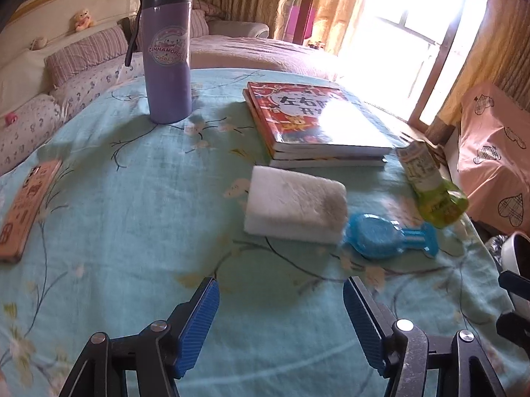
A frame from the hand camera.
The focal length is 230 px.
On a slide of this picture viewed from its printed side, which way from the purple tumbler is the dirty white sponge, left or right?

right

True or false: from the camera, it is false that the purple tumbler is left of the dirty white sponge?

false

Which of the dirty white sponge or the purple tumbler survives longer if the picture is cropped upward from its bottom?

the purple tumbler

